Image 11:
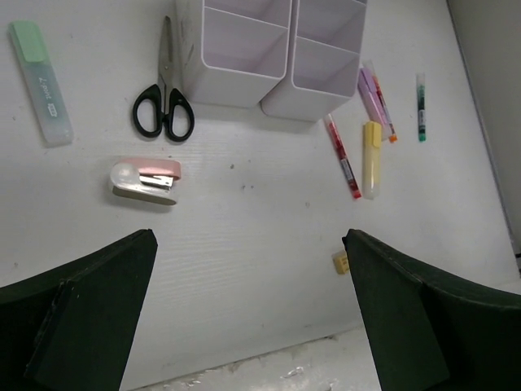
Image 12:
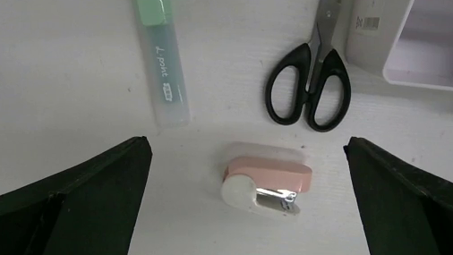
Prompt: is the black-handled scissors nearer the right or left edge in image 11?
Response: left

